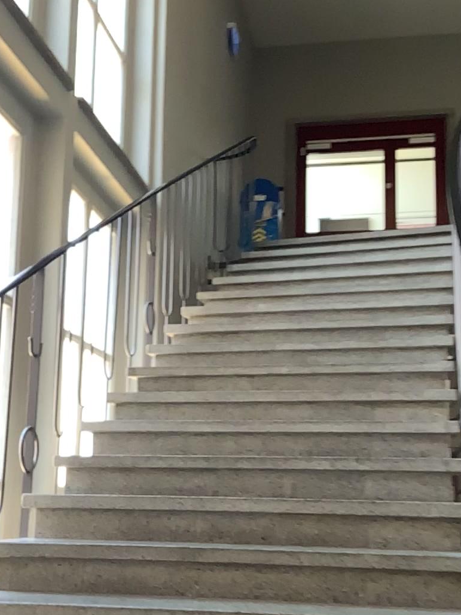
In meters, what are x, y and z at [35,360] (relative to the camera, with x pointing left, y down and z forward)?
(0.72, 0.20, 3.52)

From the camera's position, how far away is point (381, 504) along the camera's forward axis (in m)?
3.51

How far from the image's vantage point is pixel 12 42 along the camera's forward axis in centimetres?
411

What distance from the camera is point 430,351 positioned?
187 inches

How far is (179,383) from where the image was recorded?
4681mm

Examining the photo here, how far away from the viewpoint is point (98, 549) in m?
3.29

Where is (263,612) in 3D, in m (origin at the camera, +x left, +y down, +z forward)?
(-0.10, 0.88, 2.75)

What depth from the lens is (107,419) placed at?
442 centimetres

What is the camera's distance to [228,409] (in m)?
4.37

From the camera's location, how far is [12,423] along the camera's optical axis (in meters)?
3.43

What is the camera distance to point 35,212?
470 cm
